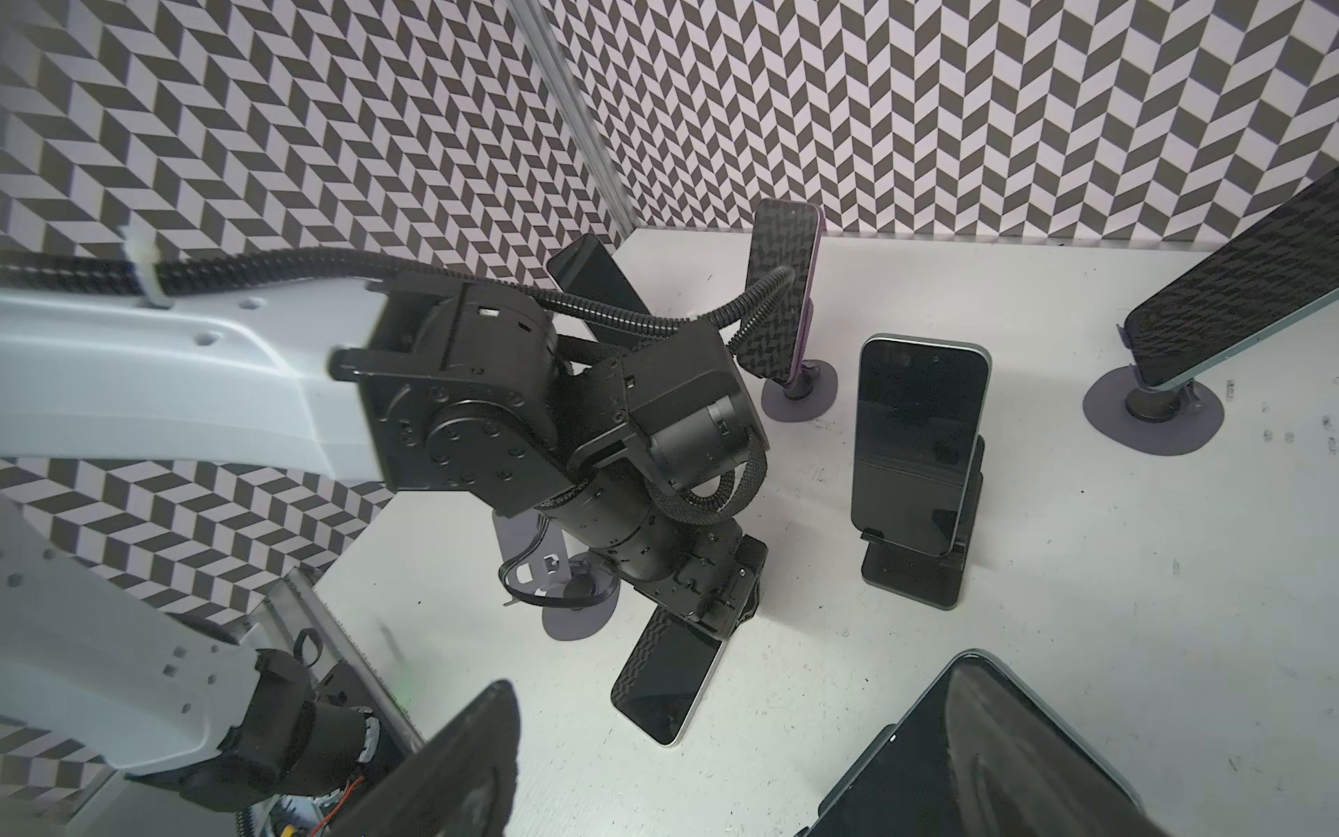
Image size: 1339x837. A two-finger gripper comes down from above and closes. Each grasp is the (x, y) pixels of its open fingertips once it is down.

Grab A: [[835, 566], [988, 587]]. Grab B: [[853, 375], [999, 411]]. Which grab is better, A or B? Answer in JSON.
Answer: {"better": "B", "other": "misses"}

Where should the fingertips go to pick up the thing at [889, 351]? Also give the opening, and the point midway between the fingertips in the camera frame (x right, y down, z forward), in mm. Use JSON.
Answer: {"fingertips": [[848, 381], [1004, 405]], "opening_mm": 86, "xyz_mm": [121, -28, 277]}

